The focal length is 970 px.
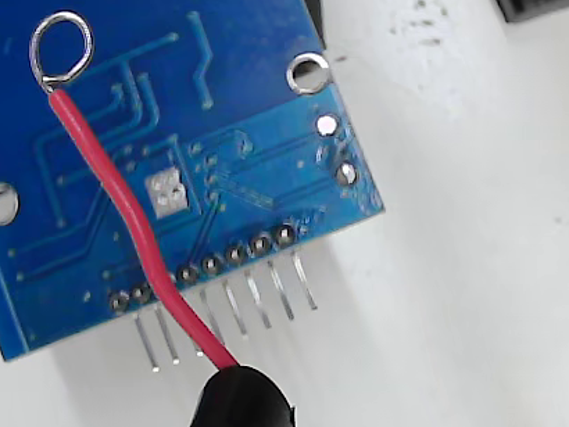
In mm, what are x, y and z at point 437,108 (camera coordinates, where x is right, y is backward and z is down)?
(44, -276, -30)

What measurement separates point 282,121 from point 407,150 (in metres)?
0.093

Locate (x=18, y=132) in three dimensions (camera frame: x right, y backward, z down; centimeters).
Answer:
(-5.5, -19.0, -1.6)

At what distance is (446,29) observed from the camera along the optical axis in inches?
10.93

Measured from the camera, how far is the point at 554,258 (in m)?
0.268

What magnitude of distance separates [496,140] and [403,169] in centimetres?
2.9

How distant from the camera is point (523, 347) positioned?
0.267 meters

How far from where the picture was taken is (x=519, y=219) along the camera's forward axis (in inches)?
10.65

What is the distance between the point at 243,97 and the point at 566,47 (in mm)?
128

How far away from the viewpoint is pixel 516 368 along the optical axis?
10.51 inches

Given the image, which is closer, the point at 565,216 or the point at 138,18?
the point at 138,18

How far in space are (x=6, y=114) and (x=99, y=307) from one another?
0.145 feet

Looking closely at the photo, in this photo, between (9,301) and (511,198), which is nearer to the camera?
(9,301)

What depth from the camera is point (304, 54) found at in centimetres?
18.8

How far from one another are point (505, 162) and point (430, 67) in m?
0.036

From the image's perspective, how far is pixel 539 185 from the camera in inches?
10.66

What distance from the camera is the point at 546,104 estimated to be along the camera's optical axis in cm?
27.3

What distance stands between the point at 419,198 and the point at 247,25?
0.335ft

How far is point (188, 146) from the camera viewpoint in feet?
0.622

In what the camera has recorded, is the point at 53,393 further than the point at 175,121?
Yes

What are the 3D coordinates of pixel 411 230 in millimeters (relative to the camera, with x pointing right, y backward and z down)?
(36, -273, 5)
